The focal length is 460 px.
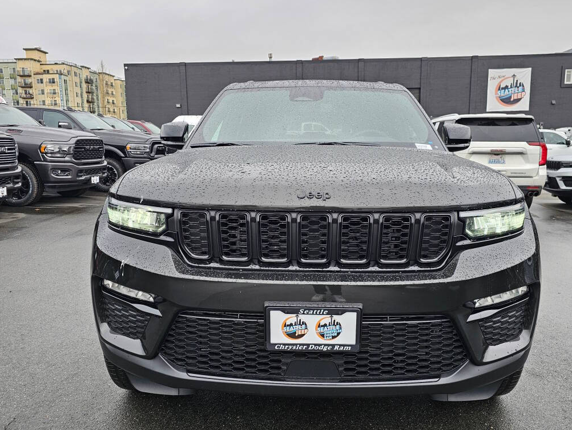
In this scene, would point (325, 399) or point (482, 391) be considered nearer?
point (482, 391)

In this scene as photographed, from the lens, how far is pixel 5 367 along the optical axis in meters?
2.63

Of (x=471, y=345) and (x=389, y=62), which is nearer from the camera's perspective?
(x=471, y=345)

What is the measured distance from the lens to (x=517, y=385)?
93.9 inches

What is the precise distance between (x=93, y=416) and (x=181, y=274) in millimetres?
997

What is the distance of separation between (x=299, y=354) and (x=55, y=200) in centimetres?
970

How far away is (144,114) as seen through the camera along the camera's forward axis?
118ft

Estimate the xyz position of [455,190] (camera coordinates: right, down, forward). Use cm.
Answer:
(66, -10, 176)

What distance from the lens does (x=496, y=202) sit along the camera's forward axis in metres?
1.76

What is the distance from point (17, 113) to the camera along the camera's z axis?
950 centimetres

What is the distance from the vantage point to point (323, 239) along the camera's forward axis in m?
1.68

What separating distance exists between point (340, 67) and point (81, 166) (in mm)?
27190

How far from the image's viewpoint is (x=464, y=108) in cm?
3239

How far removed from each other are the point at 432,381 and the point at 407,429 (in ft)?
1.68

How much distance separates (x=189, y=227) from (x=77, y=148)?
8.26m

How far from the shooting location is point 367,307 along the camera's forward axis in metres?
1.61

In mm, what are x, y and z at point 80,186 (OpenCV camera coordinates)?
(-4032, -562, 9216)

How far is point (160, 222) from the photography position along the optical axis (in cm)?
179

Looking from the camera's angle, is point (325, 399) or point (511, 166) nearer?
point (325, 399)

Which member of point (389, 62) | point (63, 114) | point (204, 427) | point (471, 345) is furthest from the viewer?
point (389, 62)

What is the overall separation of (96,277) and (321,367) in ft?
3.20

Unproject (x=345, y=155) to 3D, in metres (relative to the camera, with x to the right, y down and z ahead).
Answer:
(0.29, -0.29, 2.21)

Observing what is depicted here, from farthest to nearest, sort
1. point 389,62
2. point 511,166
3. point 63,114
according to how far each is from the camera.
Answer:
point 389,62
point 63,114
point 511,166
